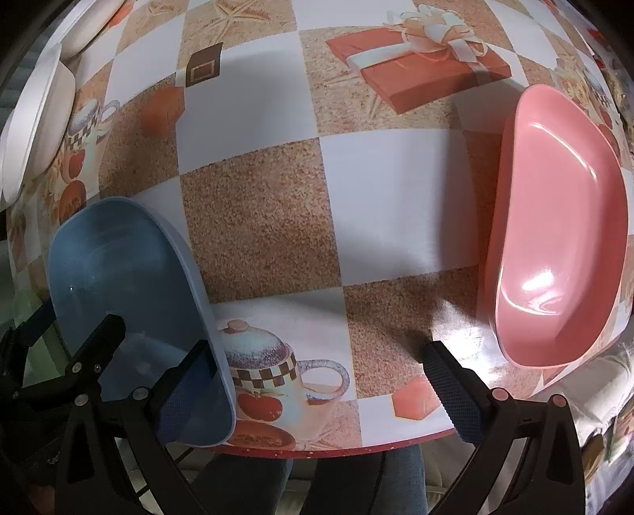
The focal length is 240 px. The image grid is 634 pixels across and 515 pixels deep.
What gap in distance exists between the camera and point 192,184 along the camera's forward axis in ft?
0.315

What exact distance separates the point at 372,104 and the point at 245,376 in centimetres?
14.4

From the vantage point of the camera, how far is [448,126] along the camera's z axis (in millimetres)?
83

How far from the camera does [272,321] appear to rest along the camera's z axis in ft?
0.354

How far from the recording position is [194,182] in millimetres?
96

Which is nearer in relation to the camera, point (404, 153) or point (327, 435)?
point (404, 153)

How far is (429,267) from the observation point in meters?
0.097

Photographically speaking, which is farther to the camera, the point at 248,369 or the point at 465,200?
the point at 248,369

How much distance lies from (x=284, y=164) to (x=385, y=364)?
0.334 ft

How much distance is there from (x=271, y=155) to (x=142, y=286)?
0.096m

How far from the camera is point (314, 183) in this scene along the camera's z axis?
3.68 inches

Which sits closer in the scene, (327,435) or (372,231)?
(372,231)

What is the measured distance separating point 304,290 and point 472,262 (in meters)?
0.078

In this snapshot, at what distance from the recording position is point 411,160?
0.289ft

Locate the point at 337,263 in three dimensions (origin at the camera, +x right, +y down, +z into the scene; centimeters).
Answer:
(0.8, -0.3, 9.9)

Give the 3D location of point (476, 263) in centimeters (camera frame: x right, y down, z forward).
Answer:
(7.3, -0.3, 9.5)

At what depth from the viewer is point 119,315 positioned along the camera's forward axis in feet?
0.366

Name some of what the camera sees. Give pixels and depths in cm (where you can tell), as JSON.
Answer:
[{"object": "pink bowl", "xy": [559, 237]}, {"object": "table", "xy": [380, 190], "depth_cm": 9.2}]
